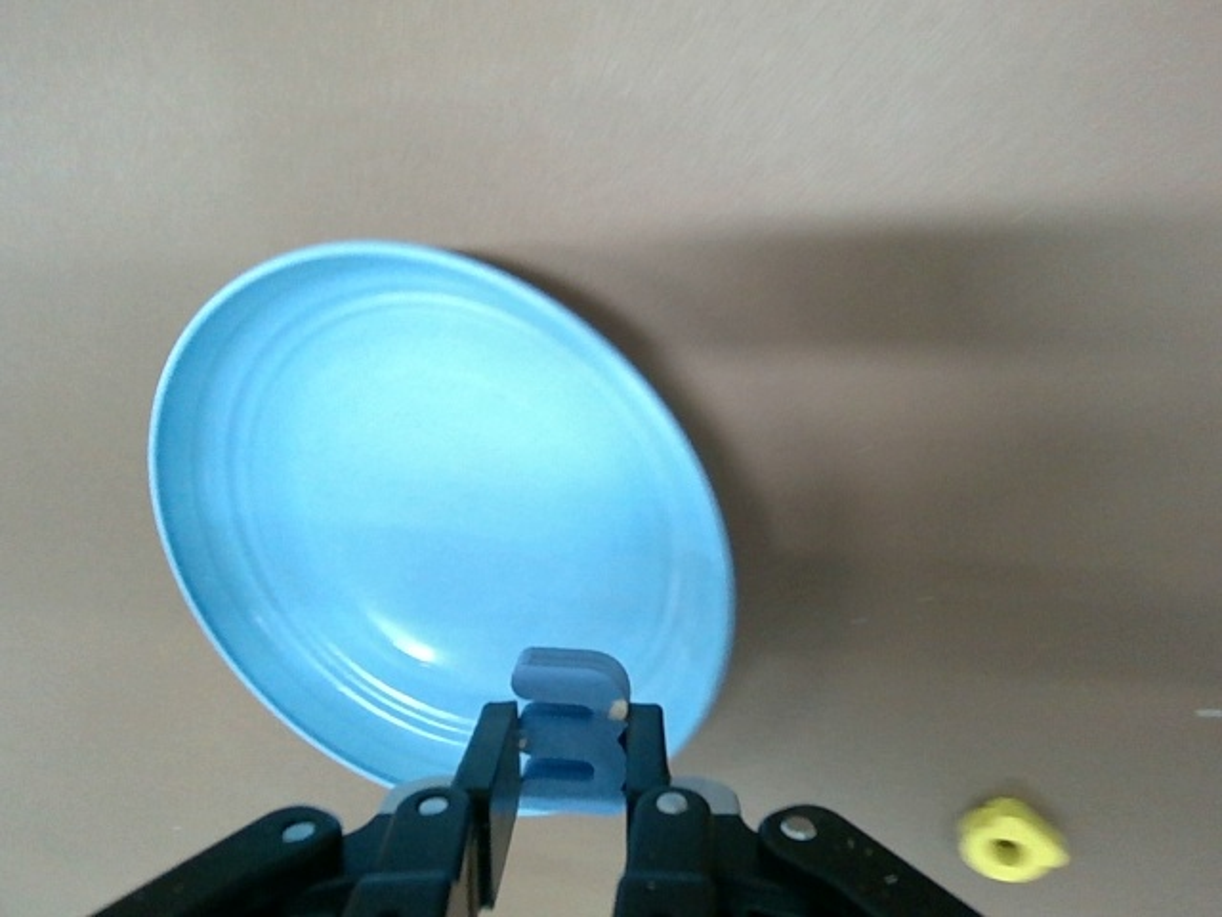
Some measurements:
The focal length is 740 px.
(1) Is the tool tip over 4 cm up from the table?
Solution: yes
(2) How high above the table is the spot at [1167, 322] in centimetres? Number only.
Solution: 0.0
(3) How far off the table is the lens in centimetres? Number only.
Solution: 20.0
